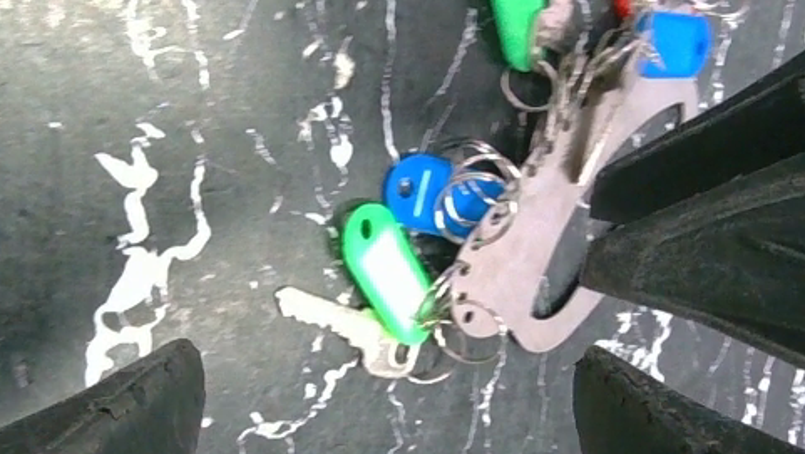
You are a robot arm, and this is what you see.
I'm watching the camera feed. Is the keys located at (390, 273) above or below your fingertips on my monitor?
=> Above.
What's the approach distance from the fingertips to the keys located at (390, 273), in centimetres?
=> 5.2 centimetres forward.
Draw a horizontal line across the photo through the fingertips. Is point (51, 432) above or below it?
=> Below.
